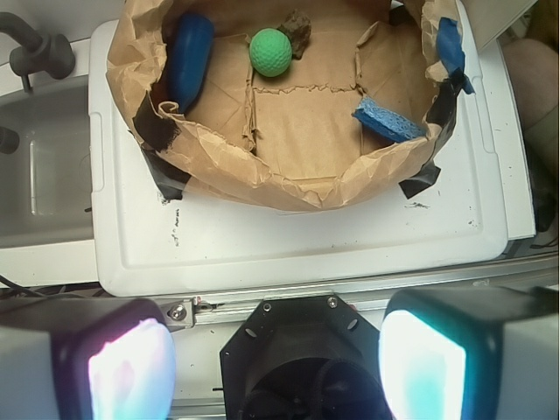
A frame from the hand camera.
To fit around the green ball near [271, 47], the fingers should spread 3.8 centimetres.
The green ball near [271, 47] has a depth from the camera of 24.9 centimetres.
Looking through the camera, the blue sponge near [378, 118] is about 23.4 centimetres away.
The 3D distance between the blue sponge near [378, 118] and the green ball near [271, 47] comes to 11.2 centimetres.
